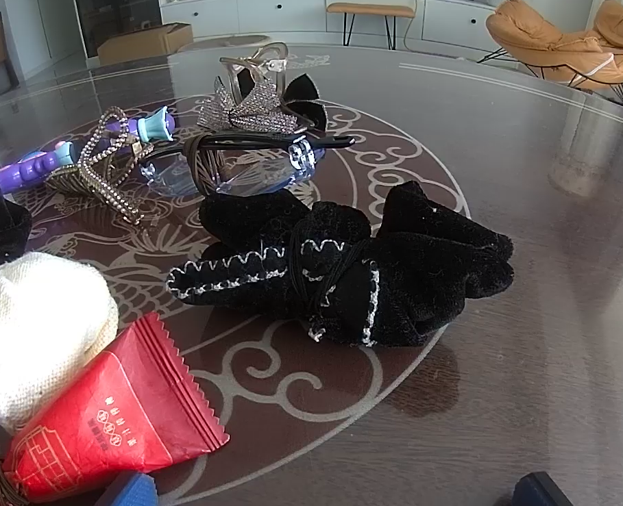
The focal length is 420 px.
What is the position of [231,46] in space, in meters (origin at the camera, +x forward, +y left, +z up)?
(2.376, 0.487, 1.305)

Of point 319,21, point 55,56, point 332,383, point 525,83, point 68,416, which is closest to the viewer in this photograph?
point 68,416

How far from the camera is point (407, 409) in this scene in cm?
12.3

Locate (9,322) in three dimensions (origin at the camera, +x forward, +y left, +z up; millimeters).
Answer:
(105, 92, -15)

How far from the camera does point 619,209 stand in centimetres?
21.7

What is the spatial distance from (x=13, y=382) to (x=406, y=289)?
120mm

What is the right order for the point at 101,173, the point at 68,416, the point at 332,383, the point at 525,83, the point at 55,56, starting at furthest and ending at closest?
the point at 55,56, the point at 525,83, the point at 101,173, the point at 332,383, the point at 68,416

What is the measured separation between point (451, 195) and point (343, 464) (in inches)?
6.04

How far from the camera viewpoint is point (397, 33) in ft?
7.713

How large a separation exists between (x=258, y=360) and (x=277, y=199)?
5.6 cm

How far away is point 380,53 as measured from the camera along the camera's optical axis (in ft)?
1.489

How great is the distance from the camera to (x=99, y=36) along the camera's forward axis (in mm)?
2799

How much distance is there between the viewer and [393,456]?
0.112 m

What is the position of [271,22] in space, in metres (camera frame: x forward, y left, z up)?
(2.519, 0.276, 1.556)

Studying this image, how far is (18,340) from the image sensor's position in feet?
0.338

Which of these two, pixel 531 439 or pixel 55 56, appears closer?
pixel 531 439

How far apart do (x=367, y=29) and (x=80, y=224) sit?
2.615 metres

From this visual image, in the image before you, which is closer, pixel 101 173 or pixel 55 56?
pixel 101 173

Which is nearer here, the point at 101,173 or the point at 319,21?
the point at 101,173

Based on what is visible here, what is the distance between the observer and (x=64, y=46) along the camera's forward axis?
3.332m

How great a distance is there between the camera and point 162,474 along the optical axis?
10.9 cm

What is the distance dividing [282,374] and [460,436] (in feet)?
0.200

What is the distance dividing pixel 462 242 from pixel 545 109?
1.031ft
